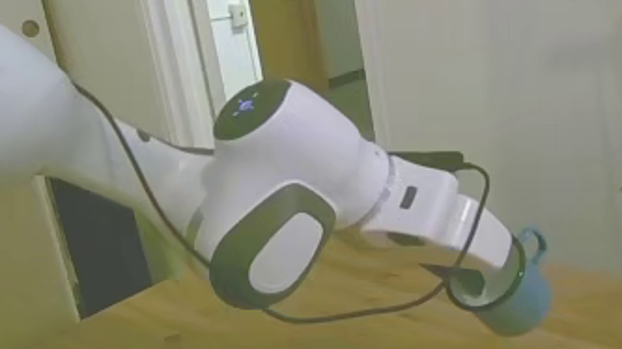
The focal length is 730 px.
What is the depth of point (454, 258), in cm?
66.4
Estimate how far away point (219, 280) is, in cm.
55.4
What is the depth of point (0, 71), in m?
0.427
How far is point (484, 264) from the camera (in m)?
0.639
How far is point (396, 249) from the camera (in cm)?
70.6
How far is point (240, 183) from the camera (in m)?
0.557
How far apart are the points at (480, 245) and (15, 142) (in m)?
0.364
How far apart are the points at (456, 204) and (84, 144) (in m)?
0.303
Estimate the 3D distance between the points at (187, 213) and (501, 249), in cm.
26.9
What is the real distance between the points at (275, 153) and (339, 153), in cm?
5.4
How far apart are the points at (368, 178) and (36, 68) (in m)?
0.266
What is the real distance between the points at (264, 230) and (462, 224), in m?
0.171
